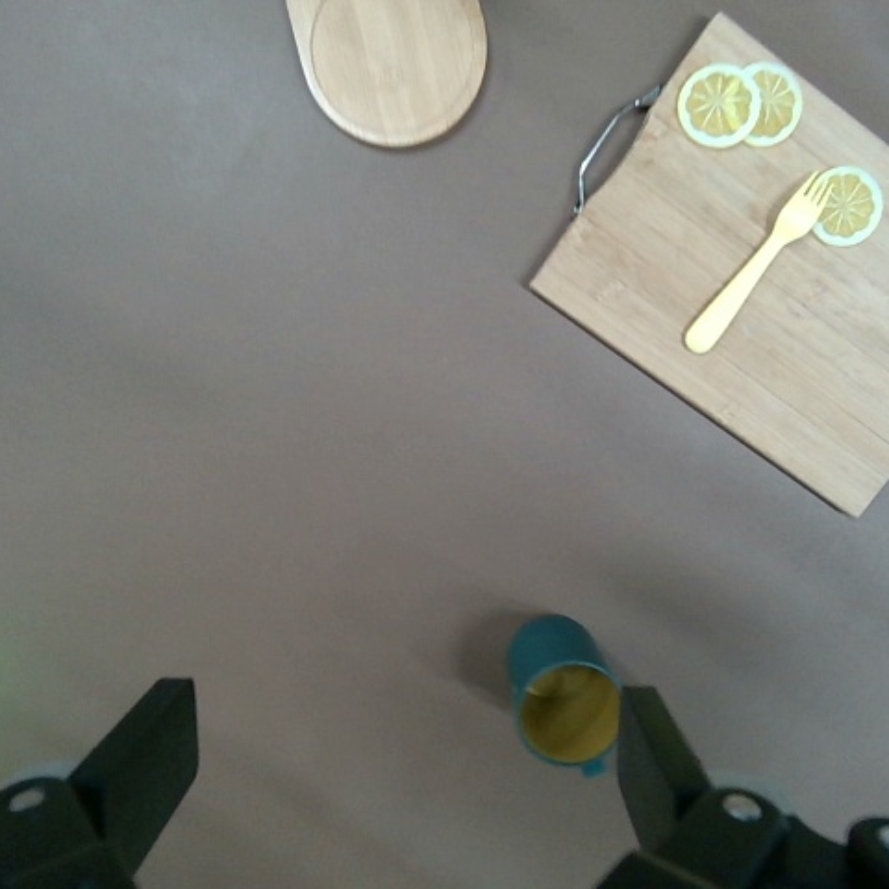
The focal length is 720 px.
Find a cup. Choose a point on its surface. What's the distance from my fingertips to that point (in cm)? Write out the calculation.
Where the fingertips would meet: at (408, 723), depth ≈ 16.4 cm
Cup: at (565, 684), depth ≈ 58.6 cm
Forward = object depth − fingertip depth = 58.6 − 16.4 = 42.2 cm
Right of the fingertips ≈ 10.2 cm
Down from the fingertips ≈ 12.7 cm
Total distance = √(forward² + right² + down²) = √(42.2² + 10.2² + 12.7²) = 45.2 cm
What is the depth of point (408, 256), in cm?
55.7
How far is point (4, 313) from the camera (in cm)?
55.6
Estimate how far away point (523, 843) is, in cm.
63.9
